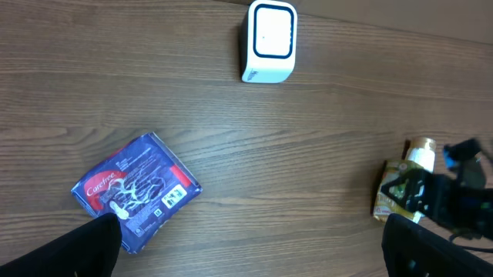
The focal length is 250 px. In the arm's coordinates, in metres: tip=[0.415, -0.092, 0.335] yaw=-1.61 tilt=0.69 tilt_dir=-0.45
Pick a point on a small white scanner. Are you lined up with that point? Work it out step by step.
Small white scanner: pixel (267, 35)
Where the gripper would land if lowered straight down: (186, 192)
Error right in the picture ≈ 0.119 m
Error up in the picture ≈ 0.259 m
Picture right, in the arm's axes = (cos(yaw), sin(yaw)) = (cos(-1.61), sin(-1.61)) = (-0.039, -0.999)
Picture up, in the arm's axes = (-sin(yaw), cos(yaw)) = (0.999, -0.039)
Move = error right · picture right + error up · picture up = 0.119 · (-0.039, -0.999) + 0.259 · (0.999, -0.039) = (0.254, -0.129) m
New position = tip + move = (0.415, -0.092) + (0.254, -0.129) = (0.669, -0.221) m
Length of the move = √(0.254² + (-0.129)²) = 0.285 m
Lined up (within 0.02 m)? 0.285 ≥ 0.02, so no
